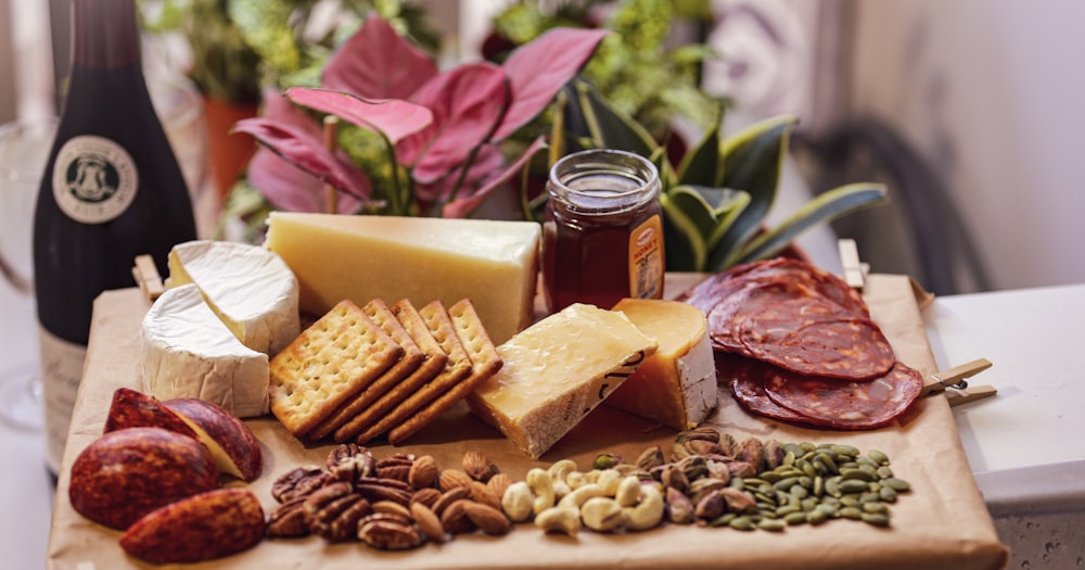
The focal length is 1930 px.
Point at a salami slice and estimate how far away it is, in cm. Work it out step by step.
Location: (845, 397)
Edge pixels: (765, 391), (915, 397)
Apparent size = √((915 − 765)² + (397 − 391)²) = 150 px
Physical size ≈ 7.8 cm
Distance from the camera = focal length × physical size / apparent size = 1930 × 7.8 / 150 = 100.4 cm
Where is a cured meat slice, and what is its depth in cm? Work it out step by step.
Location: (799, 332)
Edge pixels: (710, 311), (894, 356)
Apparent size = √((894 − 710)² + (356 − 311)²) = 189 px
Physical size ≈ 10.3 cm
Distance from the camera = focal length × physical size / apparent size = 1930 × 10.3 / 189 = 105.2 cm
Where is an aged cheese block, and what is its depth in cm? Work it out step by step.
Location: (411, 262)
Edge pixels: (266, 244), (535, 277)
Apparent size = √((535 − 266)² + (277 − 244)²) = 271 px
Physical size ≈ 14.8 cm
Distance from the camera = focal length × physical size / apparent size = 1930 × 14.8 / 271 = 105.4 cm
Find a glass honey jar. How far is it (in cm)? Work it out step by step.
Location: (601, 230)
Edge pixels: (595, 304), (610, 150)
Apparent size = √((610 − 595)² + (304 − 150)²) = 155 px
Physical size ≈ 8.5 cm
Distance from the camera = focal length × physical size / apparent size = 1930 × 8.5 / 155 = 105.8 cm
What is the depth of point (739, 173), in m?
1.230
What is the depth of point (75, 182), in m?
1.153
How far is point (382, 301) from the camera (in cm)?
103.0
